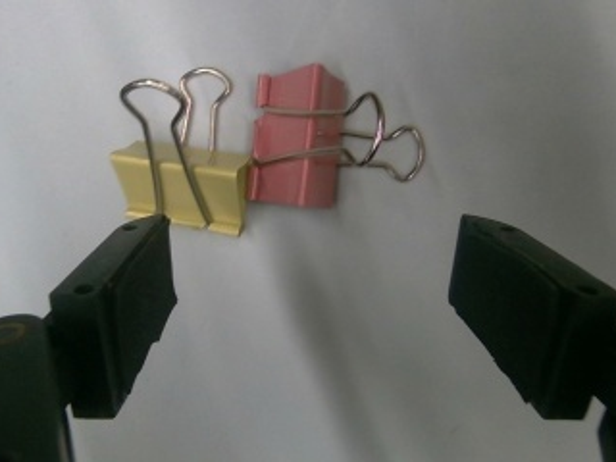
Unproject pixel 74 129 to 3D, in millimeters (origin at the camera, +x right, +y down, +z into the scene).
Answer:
(-86, -37, 148)

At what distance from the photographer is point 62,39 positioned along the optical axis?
14.6 centimetres

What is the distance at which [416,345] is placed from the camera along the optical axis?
14.6cm

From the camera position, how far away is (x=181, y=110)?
0.144 meters

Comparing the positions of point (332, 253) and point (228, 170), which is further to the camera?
point (332, 253)

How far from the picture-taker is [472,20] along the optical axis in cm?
13.7

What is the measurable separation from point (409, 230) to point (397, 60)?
5.6 centimetres

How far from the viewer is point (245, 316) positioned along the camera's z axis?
5.87 inches

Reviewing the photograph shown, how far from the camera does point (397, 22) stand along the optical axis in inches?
5.47

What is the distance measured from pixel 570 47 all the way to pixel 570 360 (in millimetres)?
110

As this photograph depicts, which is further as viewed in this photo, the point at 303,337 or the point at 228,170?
the point at 303,337

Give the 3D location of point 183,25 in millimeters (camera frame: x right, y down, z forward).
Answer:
(-44, -72, 143)

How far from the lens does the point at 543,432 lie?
5.71 inches

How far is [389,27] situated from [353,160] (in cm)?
4.5

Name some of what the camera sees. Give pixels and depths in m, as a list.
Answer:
- yellow clip (181, 187): 0.130 m

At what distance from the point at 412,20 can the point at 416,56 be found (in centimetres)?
1.2

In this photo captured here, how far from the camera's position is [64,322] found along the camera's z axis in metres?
0.063
